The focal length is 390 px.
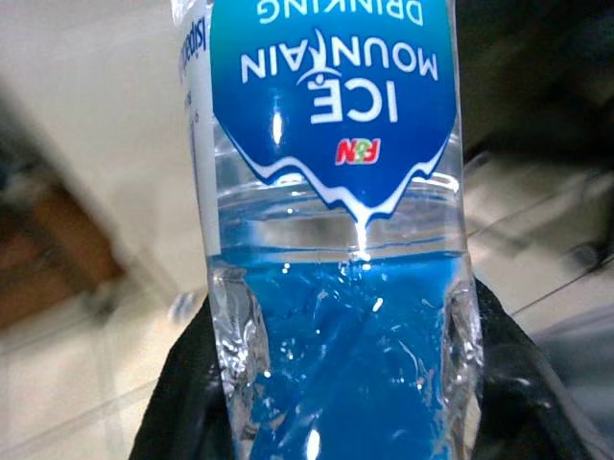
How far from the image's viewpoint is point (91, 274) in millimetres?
841

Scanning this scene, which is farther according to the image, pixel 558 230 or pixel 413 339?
pixel 558 230

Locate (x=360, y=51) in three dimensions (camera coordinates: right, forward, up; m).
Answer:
(0.008, 0.059, 0.027)

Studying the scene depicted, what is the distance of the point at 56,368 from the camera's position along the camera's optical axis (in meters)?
0.778

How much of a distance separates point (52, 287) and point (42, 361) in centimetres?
15.1

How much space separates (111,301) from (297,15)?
0.905 meters

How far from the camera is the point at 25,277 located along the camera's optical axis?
2.763 ft

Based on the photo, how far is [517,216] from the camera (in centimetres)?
92.7

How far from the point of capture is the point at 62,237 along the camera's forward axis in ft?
2.876

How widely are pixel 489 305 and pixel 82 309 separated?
36.77 inches

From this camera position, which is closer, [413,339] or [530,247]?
[413,339]

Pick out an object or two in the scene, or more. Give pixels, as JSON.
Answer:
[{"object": "clear water bottle", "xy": [332, 181]}]

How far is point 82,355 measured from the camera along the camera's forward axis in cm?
78.7

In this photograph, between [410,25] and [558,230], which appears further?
[558,230]

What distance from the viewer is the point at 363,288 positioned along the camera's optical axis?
61 millimetres

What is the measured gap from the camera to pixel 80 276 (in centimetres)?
83.8

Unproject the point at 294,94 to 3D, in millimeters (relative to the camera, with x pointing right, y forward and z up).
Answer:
(-2, 59, 20)
